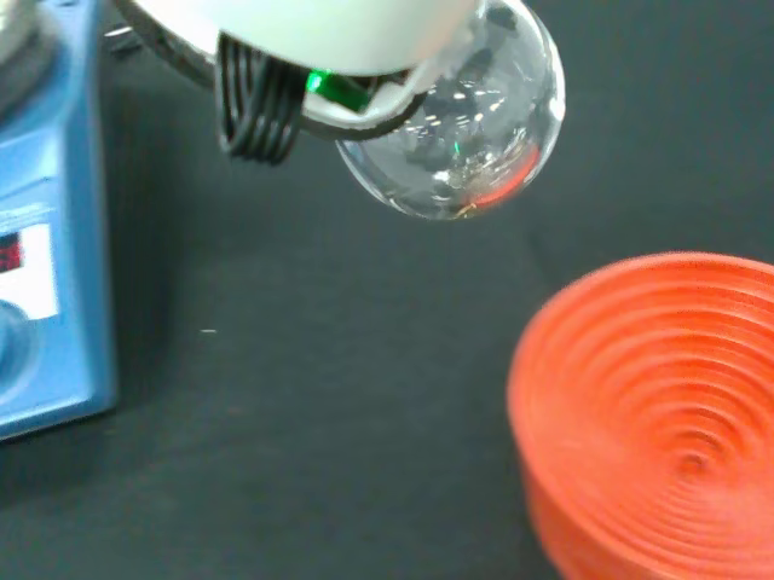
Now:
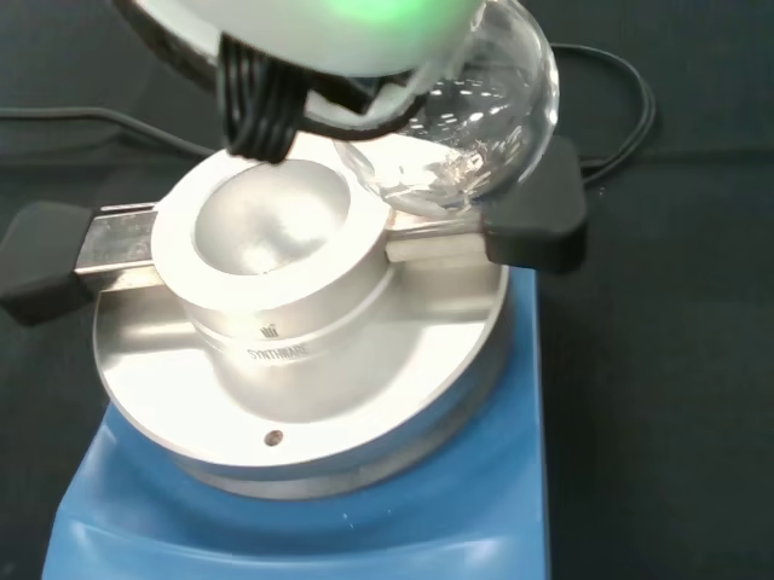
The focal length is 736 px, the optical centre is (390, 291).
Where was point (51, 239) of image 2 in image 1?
out of view
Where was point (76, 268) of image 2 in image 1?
out of view
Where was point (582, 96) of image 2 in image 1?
out of view
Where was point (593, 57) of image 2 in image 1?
out of view
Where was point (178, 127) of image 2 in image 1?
out of view
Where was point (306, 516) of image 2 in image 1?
out of view
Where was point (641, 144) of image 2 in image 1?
out of view
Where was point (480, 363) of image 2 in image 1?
[17, 36]
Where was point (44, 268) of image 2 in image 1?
out of view
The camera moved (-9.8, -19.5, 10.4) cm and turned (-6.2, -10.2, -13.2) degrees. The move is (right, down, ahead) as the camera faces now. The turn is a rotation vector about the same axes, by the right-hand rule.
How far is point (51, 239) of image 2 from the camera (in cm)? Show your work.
Match in image 1: out of view, so can't triangulate
Depth by eye ≈ 24.9 cm
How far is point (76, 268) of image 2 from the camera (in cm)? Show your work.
Match in image 1: out of view, so can't triangulate
Depth by eye ≈ 23.9 cm
